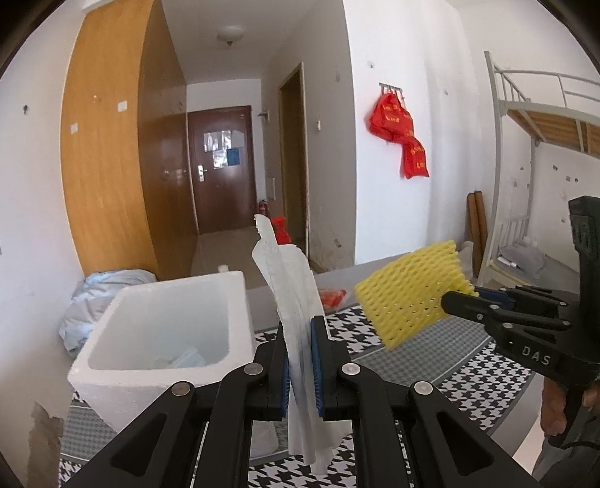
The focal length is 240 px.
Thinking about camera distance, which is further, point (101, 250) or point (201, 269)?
point (201, 269)

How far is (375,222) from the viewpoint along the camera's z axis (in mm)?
1547

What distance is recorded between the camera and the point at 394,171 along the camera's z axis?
1.479 meters

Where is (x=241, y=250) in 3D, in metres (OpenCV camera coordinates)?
(-0.739, 0.077, 2.908)

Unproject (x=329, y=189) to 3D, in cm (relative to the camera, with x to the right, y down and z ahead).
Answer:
(22.7, -41.7, 177.8)

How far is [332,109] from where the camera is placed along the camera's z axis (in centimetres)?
149.3

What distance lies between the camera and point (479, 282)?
124.3 cm

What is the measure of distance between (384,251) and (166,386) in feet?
5.550

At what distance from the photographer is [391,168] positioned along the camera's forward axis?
4.810 ft

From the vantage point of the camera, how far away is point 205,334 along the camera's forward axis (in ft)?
0.948

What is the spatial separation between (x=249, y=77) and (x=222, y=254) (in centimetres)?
287.9

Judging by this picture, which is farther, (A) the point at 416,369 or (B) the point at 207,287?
(A) the point at 416,369

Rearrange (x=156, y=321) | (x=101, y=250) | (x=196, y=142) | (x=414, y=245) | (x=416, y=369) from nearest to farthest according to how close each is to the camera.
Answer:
1. (x=156, y=321)
2. (x=416, y=369)
3. (x=101, y=250)
4. (x=414, y=245)
5. (x=196, y=142)

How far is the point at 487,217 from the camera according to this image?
1906 millimetres

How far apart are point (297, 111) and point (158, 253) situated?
220.8cm

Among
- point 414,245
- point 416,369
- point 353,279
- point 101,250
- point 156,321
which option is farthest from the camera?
point 414,245

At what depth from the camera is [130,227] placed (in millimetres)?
1121

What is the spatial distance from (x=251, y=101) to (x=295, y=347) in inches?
160.22

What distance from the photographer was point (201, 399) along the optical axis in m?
0.063

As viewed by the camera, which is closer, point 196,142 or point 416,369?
point 416,369

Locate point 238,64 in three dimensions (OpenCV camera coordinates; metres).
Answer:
(-0.857, -2.541, 2.524)

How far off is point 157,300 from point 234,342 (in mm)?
160

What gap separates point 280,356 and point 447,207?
7.155 feet
